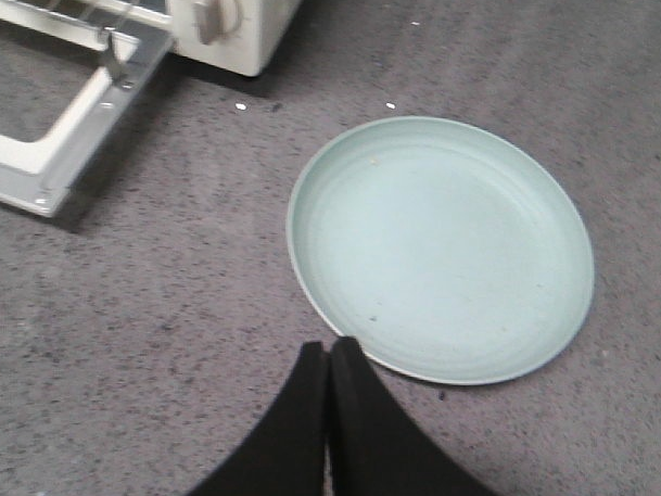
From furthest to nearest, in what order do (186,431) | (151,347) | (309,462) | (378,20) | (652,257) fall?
(378,20) → (652,257) → (151,347) → (186,431) → (309,462)

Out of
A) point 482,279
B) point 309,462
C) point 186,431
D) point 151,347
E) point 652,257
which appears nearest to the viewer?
point 309,462

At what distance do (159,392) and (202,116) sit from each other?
0.21m

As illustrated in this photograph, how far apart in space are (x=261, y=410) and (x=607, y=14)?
1.749ft

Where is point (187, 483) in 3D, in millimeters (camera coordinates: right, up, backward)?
(-74, -122, -282)

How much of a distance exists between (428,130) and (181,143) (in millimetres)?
186

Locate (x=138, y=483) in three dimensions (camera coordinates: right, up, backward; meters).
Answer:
(-0.099, -0.121, -0.279)

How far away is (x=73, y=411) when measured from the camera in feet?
0.96

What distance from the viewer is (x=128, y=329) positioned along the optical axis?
0.32 meters

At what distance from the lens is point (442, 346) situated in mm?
334

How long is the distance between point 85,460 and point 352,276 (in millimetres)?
183

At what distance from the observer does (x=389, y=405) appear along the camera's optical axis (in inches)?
3.38

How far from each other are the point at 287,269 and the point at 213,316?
0.185 feet

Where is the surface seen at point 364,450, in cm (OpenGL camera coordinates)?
(0.5, -2.8, -7.4)

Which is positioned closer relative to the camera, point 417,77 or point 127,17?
point 127,17

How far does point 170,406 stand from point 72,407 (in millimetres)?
52

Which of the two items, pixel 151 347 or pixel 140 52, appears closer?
pixel 151 347

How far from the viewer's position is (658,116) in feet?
1.57

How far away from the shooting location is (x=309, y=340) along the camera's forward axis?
329 mm

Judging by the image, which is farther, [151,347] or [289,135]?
[289,135]

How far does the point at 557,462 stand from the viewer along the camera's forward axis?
310mm

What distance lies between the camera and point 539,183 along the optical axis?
15.35 inches

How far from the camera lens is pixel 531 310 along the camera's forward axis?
35.5 cm
